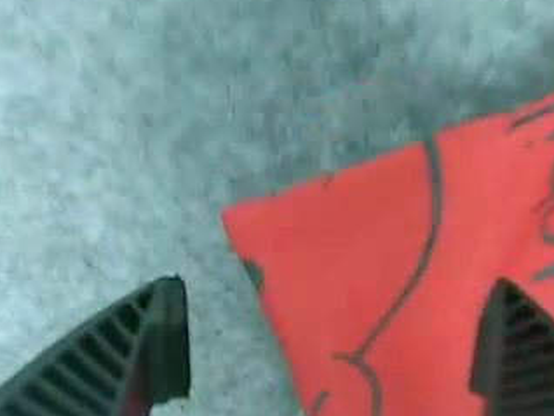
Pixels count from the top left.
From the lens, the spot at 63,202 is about 20.6 cm away.
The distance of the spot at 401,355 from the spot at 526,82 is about 7.8 cm.
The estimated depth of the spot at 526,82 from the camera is 20.7 cm.
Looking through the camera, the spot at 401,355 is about 19.6 cm away.
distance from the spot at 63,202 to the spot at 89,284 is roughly 2.3 cm
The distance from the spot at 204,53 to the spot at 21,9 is 5.1 cm.
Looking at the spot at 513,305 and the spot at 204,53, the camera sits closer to the spot at 513,305.
